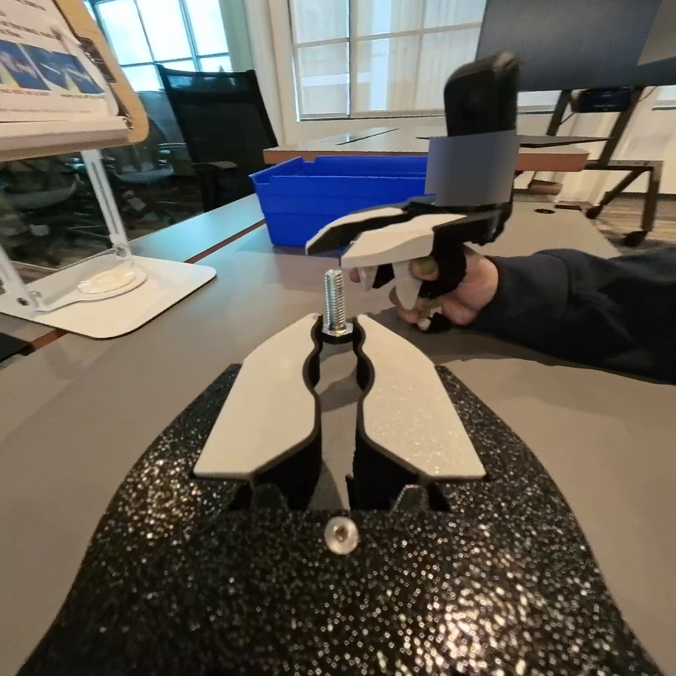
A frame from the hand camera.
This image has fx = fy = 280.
Query: How far does the silver bolt at (x=334, y=300) lie from the point of view of this shot?
Result: Roughly 0.115 m
Query: From this vantage point, how far off is the grey table at (x=548, y=420)?
Result: Roughly 0.195 m
Query: Find the distance between pixel (x=56, y=530) and the camera.
Result: Roughly 0.151 m
